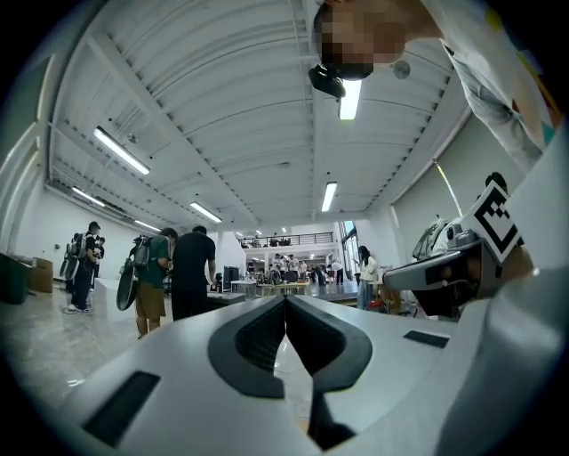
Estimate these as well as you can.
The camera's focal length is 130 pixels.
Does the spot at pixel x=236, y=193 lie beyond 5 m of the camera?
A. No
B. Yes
A.

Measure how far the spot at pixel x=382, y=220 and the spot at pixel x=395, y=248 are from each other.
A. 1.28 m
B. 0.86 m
B.

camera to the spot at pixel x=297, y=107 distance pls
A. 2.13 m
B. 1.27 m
B.

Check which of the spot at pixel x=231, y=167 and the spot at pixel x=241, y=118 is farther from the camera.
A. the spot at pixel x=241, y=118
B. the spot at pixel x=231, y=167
B.

